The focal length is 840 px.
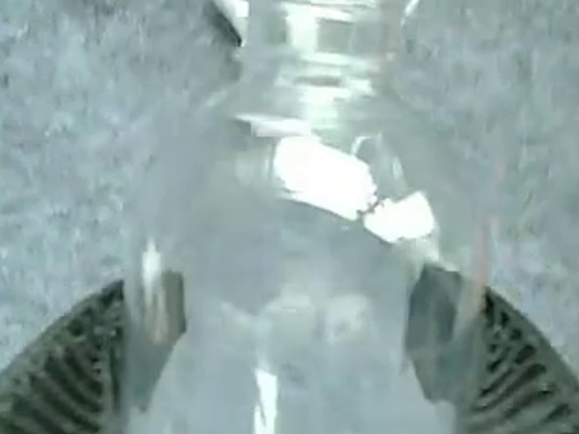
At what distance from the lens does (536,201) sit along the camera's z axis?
29.0 centimetres

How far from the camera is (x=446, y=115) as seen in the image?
28.8cm

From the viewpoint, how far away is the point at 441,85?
288 mm

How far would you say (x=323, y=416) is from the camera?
0.123 metres

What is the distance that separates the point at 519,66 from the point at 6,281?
7.49 inches

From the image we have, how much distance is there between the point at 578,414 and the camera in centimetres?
9.9

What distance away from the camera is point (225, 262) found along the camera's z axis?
0.389 ft

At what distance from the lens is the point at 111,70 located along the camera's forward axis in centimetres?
28.8

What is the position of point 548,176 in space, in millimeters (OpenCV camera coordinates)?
(89, -14, 289)

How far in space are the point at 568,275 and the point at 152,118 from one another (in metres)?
0.152

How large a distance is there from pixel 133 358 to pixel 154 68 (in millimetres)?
190

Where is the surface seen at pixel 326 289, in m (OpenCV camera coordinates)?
(0.005, 0.010, 0.119)

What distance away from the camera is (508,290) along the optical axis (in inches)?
11.48

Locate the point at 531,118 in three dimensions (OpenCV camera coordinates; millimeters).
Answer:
(83, -34, 288)

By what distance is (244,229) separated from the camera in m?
0.118

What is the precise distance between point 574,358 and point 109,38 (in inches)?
7.61
